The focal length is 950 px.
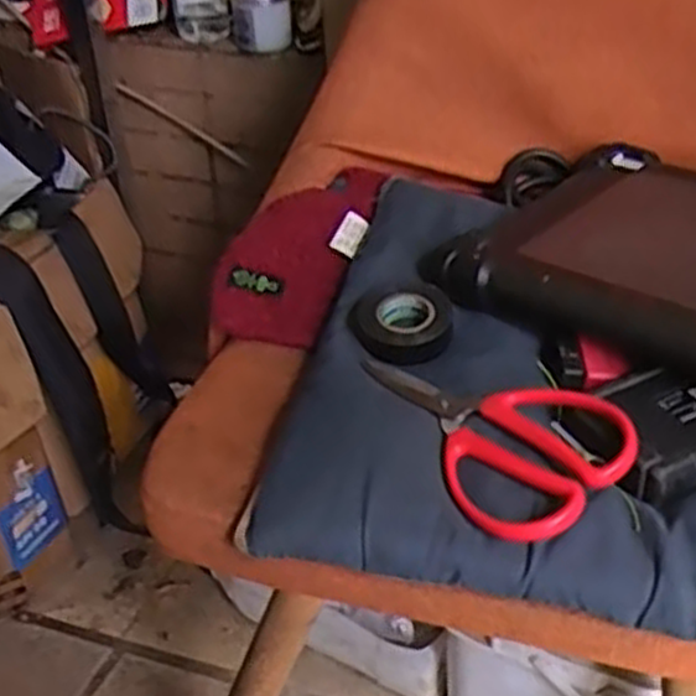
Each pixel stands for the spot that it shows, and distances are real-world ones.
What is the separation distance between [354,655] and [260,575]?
0.400 meters

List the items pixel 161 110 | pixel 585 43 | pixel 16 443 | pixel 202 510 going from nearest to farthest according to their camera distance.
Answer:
pixel 202 510 → pixel 585 43 → pixel 16 443 → pixel 161 110

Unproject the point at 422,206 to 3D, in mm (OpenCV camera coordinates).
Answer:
(57, -104, 731)

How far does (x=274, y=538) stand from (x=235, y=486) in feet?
0.216

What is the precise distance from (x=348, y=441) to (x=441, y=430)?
0.055 meters

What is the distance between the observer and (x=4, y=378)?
929 millimetres

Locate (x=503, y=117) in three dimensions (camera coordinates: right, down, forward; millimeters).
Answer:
(125, -181, 783)

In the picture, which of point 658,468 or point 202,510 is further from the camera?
point 202,510

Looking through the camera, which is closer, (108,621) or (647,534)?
(647,534)

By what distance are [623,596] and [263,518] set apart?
0.199 metres

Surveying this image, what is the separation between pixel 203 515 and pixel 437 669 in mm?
395

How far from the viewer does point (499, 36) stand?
2.519 ft

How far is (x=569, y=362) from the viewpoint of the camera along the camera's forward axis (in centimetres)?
59.6

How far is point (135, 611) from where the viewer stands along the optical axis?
102.8 centimetres

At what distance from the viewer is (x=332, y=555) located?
50.4 cm

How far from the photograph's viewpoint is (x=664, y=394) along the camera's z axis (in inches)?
21.75

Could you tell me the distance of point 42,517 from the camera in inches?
41.25

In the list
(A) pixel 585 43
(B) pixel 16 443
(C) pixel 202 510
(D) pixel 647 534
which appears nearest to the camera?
(D) pixel 647 534

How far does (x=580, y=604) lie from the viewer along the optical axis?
18.82 inches

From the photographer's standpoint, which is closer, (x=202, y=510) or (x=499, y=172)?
(x=202, y=510)

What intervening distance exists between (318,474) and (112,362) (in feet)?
2.178

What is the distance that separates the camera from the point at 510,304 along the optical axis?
0.634 meters

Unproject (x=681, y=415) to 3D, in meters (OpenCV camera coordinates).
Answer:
(0.192, 0.039, 0.536)
